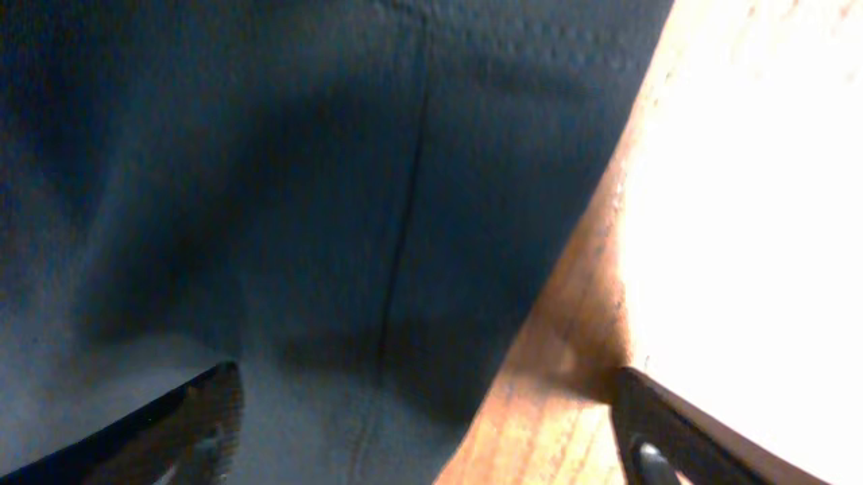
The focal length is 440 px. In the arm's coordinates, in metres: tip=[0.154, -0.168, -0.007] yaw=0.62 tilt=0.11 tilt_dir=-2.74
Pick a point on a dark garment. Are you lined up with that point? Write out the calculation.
Dark garment: at (301, 169)
Where the gripper would land: (430, 380)
Gap right in the image ≈ -0.025 m
Gap up in the image ≈ 0.050 m
Image right, in the arm's axes = (cos(yaw), sin(yaw)) = (cos(0.62), sin(0.62)) = (0.814, 0.581)
Image up, in the arm's axes = (-sin(yaw), cos(yaw)) = (-0.581, 0.814)
Move = gap right × image right + gap up × image up = -0.025 × (0.814, 0.581) + 0.050 × (-0.581, 0.814) = (-0.049, 0.026) m
New position = tip + move = (0.154, -0.168) + (-0.049, 0.026) = (0.105, -0.142) m
Distance to move = √((-0.049)² + 0.026²) = 0.055 m
Lined up (within 0.02 m)? 0.055 ≥ 0.02, so no
